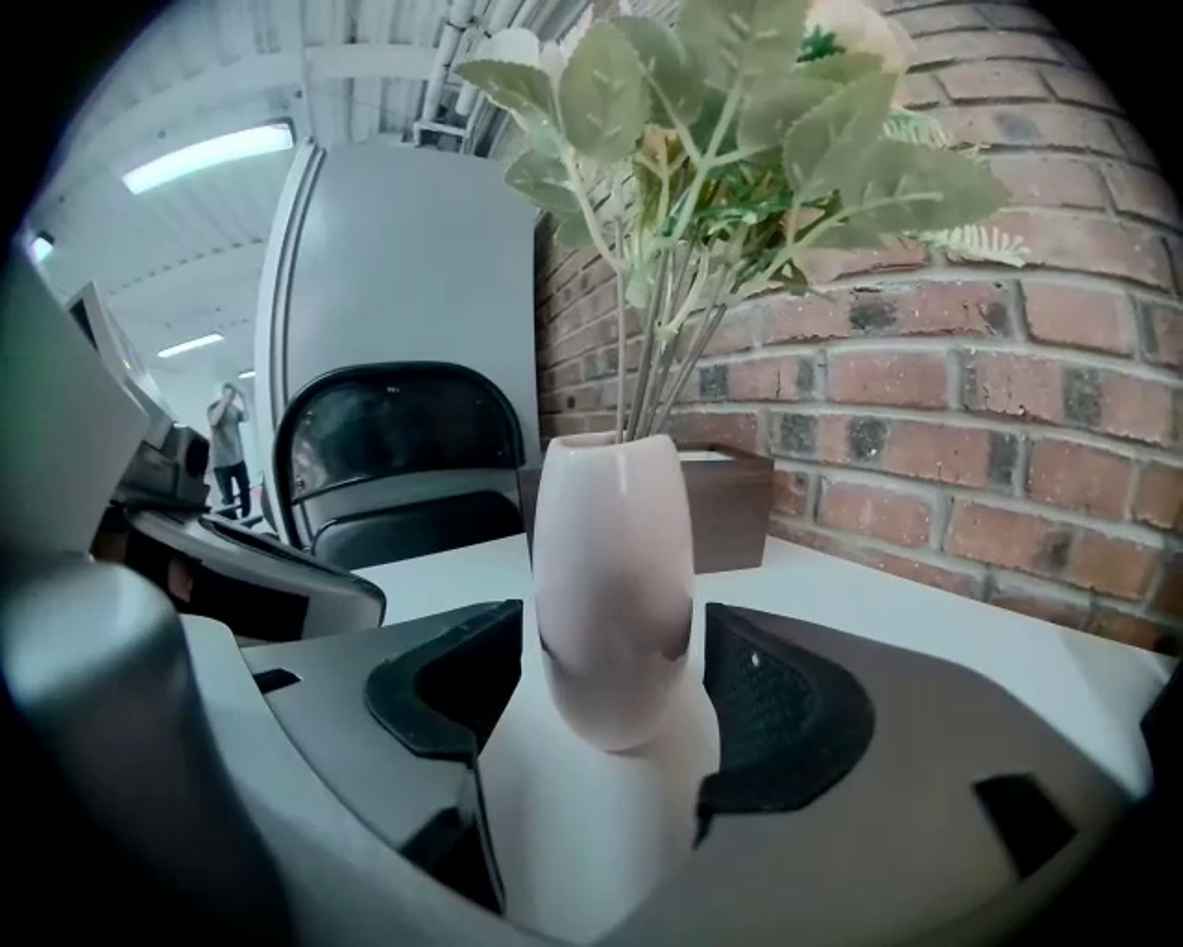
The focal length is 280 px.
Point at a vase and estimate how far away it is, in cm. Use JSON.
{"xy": [614, 550], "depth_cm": 6.6}
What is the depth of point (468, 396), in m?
0.46
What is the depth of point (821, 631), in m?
0.05
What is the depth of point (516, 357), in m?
0.53
